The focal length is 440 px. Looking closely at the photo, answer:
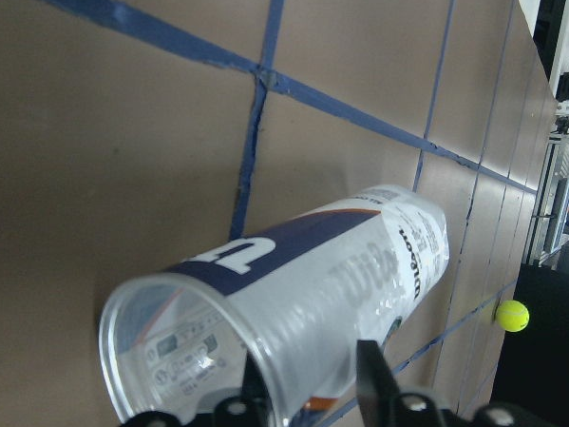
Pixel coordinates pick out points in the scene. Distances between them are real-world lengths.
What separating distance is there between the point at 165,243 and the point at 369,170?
188mm

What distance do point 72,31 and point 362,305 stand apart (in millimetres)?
138

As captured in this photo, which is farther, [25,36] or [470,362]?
[470,362]

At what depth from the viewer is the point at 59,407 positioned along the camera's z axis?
0.529 feet

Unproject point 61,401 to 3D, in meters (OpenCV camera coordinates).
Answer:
(-0.082, 0.069, 0.162)

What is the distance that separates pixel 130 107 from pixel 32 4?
0.143 feet

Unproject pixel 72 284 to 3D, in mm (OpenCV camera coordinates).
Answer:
(-75, 25, 155)

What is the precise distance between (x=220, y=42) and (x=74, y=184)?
86mm

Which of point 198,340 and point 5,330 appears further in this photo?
point 198,340

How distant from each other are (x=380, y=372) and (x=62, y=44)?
0.459 ft

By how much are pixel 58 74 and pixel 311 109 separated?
0.473ft

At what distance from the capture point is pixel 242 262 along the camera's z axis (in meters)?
0.14

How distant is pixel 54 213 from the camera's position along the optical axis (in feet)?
0.47

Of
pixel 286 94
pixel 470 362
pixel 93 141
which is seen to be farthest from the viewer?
pixel 470 362

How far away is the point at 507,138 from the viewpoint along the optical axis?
2.342ft

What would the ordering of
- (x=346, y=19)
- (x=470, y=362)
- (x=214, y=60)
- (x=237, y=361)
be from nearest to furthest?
(x=214, y=60), (x=237, y=361), (x=346, y=19), (x=470, y=362)

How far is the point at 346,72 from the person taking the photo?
273mm

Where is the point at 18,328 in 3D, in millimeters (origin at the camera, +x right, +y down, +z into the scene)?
(-87, 38, 143)

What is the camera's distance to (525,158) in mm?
894

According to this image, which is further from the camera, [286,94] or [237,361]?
[286,94]

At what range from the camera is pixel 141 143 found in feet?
0.54

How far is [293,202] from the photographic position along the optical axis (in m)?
0.26

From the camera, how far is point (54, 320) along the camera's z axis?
0.15 metres
